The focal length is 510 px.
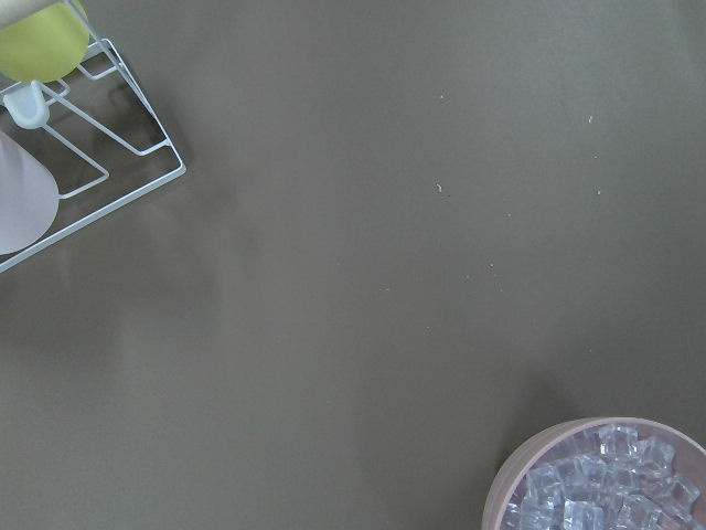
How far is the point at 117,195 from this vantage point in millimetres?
437

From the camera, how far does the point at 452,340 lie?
45.8 cm

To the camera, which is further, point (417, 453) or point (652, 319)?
point (652, 319)

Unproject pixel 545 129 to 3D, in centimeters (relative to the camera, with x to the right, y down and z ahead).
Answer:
(18.2, -13.1, 48.7)

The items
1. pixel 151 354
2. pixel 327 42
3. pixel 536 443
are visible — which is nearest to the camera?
pixel 536 443

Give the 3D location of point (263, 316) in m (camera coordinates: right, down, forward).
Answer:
(-0.078, 0.042, 0.442)

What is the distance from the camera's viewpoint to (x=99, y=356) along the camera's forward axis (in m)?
0.42

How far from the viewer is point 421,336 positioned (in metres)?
0.46

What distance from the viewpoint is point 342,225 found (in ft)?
1.50

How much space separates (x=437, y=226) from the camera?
0.47 metres

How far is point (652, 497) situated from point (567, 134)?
1.059 feet

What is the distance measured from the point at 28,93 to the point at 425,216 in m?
0.31

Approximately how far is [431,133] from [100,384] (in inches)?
14.19

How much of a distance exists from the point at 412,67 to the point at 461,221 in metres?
0.15

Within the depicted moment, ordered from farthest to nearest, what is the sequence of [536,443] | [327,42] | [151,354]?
[327,42] > [151,354] > [536,443]

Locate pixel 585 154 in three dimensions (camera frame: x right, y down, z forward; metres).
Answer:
(0.221, -0.108, 0.489)

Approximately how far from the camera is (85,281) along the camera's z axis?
0.43 m

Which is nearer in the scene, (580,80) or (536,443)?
(536,443)

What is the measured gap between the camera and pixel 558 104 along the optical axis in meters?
0.49

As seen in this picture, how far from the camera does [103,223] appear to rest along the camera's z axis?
43.5 cm

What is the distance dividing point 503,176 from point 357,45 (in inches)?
7.12

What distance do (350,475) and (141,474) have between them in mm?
171

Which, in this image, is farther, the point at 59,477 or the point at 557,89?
the point at 557,89
